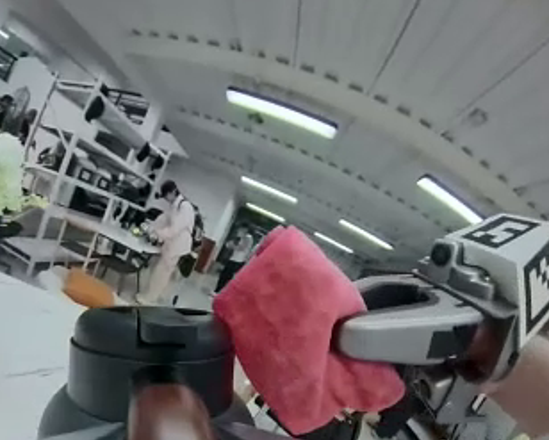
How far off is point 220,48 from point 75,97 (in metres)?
1.57

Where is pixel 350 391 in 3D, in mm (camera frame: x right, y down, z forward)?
(58, 108, 165)

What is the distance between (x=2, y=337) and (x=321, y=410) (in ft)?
1.44

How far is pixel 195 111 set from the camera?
4406mm

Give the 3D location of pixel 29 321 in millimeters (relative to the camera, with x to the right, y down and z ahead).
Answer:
(-412, 161, 306)

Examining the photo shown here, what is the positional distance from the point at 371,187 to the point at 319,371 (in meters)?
4.85

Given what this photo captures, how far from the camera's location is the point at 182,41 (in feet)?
9.05

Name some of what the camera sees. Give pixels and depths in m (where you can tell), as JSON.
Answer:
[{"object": "cloth", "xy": [300, 328], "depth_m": 0.151}, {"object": "kettle", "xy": [131, 364]}]

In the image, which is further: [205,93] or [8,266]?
[205,93]

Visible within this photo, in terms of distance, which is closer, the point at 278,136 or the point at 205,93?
the point at 205,93

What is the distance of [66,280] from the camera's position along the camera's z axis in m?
1.39

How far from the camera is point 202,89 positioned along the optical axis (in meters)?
3.70

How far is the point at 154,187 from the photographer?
3737mm

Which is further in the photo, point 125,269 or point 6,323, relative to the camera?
point 125,269

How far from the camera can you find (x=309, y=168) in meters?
5.05

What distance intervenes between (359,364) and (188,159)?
5.99 m

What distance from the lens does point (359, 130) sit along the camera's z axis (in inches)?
134.19

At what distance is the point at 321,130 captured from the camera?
3.01 metres
